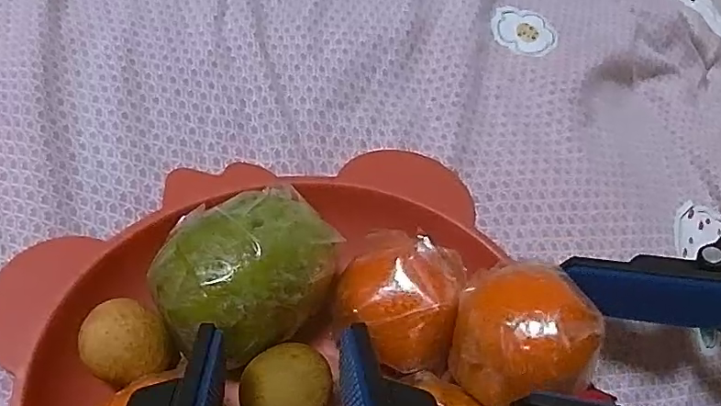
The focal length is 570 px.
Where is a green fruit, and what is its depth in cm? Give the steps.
Position in the image: (246, 265)
Edges: (165, 319), (326, 225)
Apparent size = √((326 − 165)² + (319 − 225)²) = 186 px
True size ≈ 5.0 cm
Distance = focal length × true size ÷ apparent size = 570 × 5.0 ÷ 186 = 15.3 cm
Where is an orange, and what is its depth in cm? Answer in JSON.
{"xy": [526, 332], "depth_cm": 12.4}
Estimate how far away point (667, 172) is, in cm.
21.6
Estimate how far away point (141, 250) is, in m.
0.162
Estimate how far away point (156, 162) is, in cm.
19.0
